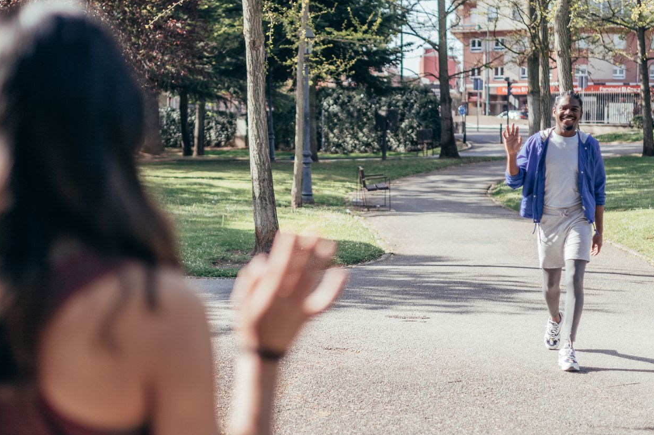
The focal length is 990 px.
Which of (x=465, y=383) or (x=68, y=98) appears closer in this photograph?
(x=68, y=98)

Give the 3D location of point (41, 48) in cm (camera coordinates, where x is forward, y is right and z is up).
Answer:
(136, -40, 24)

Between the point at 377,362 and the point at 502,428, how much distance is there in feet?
5.69

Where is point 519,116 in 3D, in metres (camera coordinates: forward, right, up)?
(73.15, 14.20, 7.45)

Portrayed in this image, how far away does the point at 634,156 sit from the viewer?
103ft

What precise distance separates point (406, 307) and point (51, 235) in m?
8.59

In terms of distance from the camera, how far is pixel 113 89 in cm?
138

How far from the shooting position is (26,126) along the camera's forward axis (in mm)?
1332

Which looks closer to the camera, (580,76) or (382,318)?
(382,318)

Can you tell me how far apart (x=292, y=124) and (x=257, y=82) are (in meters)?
26.4

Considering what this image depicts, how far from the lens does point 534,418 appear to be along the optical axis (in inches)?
237

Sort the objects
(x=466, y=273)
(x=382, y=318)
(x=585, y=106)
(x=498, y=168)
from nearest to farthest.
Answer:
(x=382, y=318)
(x=466, y=273)
(x=498, y=168)
(x=585, y=106)

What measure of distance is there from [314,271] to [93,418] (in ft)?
1.43

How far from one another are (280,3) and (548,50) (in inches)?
412

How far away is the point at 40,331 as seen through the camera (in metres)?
1.33

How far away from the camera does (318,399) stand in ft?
20.8

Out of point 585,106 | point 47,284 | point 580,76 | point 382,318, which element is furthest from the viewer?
point 580,76

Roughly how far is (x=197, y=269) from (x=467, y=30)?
58.1m

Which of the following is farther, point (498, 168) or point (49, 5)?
point (498, 168)

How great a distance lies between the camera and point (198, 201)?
20766 millimetres

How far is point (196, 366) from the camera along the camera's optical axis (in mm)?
1320

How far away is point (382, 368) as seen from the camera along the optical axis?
284 inches

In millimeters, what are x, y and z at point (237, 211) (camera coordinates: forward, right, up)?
(18650, -1695, 105)
